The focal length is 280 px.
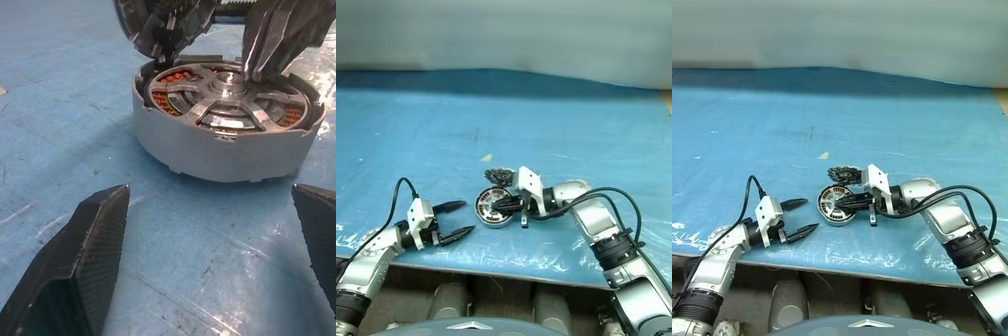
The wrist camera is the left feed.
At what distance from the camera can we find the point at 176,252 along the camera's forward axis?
0.107m

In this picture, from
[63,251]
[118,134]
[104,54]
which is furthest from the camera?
[104,54]

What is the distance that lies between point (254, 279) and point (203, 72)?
107mm

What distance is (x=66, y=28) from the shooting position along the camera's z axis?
1.058ft

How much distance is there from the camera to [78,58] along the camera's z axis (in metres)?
0.251

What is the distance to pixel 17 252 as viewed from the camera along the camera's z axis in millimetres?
105

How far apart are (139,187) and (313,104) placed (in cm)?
9.1

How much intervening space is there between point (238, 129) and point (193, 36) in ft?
0.250

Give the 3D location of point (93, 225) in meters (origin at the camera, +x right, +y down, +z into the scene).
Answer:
(-0.019, 0.015, 0.073)

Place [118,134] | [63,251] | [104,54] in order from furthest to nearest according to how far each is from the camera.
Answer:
[104,54] → [118,134] → [63,251]

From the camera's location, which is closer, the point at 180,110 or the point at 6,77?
the point at 180,110

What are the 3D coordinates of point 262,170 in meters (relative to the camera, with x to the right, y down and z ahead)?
(0.040, 0.001, 0.115)

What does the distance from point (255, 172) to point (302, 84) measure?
0.187 ft

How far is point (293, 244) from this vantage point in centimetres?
11.1

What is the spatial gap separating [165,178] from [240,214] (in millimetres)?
40

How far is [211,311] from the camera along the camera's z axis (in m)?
0.091

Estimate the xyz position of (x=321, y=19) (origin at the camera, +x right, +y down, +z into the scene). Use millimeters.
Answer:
(70, -68, 121)

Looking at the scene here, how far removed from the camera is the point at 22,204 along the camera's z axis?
12.0cm

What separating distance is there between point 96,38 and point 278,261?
0.955 ft

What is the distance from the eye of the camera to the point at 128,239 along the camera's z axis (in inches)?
4.30

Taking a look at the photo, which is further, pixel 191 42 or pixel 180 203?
pixel 191 42

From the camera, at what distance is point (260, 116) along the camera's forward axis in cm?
11.8

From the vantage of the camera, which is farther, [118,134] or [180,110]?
[118,134]
